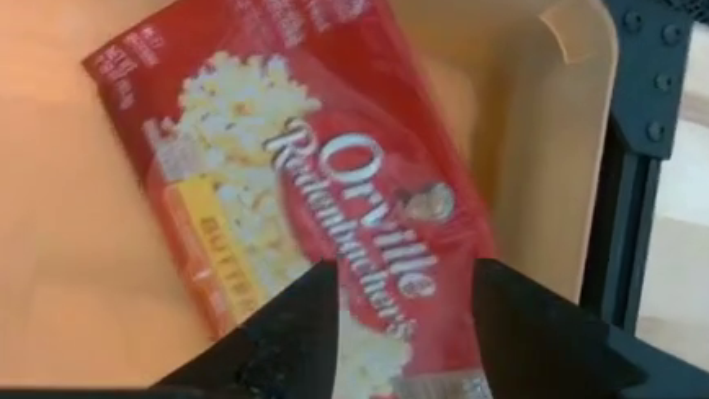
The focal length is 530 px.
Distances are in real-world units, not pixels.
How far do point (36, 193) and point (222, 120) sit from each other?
0.212 feet

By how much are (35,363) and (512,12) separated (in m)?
0.198

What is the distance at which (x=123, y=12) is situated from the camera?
169mm

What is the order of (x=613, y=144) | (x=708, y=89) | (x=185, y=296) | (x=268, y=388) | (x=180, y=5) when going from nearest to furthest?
(x=268, y=388) → (x=180, y=5) → (x=185, y=296) → (x=613, y=144) → (x=708, y=89)

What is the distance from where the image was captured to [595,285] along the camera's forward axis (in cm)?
20.7

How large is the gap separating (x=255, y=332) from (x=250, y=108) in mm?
102

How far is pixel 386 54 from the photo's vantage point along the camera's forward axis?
0.501 feet

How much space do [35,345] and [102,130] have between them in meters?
0.073

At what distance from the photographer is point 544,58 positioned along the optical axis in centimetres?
18.3

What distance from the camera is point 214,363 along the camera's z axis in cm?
6.4

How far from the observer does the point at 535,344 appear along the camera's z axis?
0.253 feet

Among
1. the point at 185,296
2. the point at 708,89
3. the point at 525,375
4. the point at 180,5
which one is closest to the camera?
the point at 525,375

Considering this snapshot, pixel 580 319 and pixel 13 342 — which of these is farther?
pixel 13 342

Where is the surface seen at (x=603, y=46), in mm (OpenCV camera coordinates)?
(77, -47, 164)

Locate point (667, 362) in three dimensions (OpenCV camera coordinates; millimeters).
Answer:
(38, 20, 64)

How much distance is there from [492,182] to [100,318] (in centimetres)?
14.6

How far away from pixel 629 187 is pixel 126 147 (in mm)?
186

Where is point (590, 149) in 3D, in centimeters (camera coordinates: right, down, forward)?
(7.3, -1.6, 16.4)

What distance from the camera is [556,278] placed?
0.169m

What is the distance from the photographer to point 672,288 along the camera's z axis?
0.789 feet

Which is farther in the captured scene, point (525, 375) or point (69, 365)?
point (69, 365)

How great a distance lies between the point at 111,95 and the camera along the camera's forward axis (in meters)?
0.168

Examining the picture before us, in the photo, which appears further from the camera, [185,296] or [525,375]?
[185,296]
